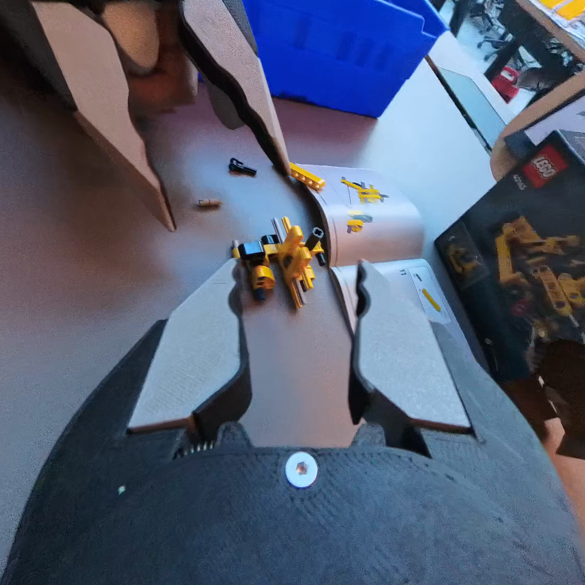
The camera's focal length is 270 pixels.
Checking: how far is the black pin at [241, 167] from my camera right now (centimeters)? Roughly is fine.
~23 cm
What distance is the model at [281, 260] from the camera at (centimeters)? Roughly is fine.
~20 cm
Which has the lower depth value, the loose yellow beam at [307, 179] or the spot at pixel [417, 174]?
The loose yellow beam at [307, 179]
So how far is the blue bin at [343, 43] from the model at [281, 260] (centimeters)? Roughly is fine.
~23 cm
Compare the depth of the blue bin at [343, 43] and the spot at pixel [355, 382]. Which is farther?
The blue bin at [343, 43]
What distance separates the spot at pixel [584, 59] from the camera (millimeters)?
~1169 mm
